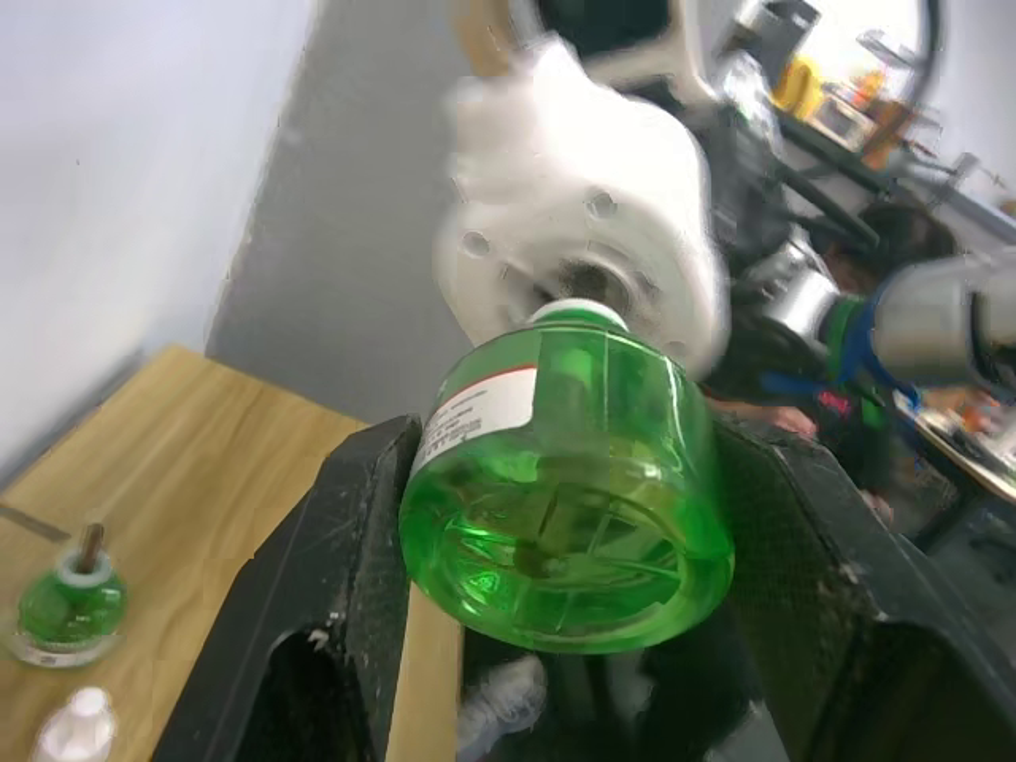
Input: Picture-wise, does getting the white cap at (x=80, y=734) to the green bottle at (x=562, y=527) require moving it down or up?
Output: up
Input: Toward the white cap at (x=80, y=734): must the green bottle at (x=562, y=527) shift left or right in the frame?
Output: left
Input: Is the green bottle at (x=562, y=527) less than 8.9 cm wide? True or false?
Output: True.
Input: to bring the green bottle at (x=562, y=527) to the white cap at (x=80, y=734), closer to camera or farther from camera?
Output: farther
